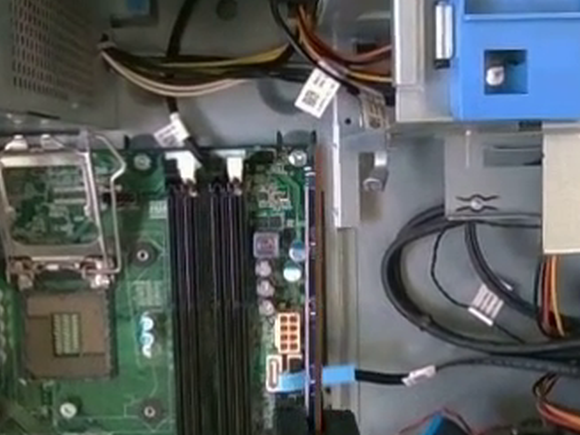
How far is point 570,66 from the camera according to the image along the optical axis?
0.172 metres

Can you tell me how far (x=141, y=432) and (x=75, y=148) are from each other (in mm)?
141

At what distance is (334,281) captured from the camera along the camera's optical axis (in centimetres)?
34.1

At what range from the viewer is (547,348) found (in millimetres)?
317

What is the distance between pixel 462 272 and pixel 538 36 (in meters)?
0.191

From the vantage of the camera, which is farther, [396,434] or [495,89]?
[396,434]

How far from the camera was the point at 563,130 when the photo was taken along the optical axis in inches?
7.17

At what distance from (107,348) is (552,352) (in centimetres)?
20.4

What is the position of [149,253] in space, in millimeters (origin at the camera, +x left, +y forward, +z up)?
(66, 329, -17)

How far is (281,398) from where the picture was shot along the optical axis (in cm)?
33.2

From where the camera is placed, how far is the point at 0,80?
0.188 m

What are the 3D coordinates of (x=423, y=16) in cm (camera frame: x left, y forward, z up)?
(-3.3, 17.8, 5.1)

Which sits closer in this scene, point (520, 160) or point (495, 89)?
point (495, 89)

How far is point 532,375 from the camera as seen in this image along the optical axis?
34.8 cm

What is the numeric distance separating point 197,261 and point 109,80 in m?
0.092

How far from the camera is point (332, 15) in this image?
258 mm

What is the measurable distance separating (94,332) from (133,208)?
62mm

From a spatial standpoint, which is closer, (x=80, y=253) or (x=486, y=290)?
(x=80, y=253)

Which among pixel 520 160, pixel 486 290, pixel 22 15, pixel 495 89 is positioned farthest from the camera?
pixel 486 290

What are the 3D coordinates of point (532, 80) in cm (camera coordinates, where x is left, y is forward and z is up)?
(-5.9, 17.2, 3.3)

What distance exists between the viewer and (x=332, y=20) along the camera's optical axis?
0.269 m

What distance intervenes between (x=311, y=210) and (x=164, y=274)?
0.248 feet

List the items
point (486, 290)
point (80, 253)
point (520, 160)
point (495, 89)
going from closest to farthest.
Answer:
point (495, 89) → point (520, 160) → point (80, 253) → point (486, 290)
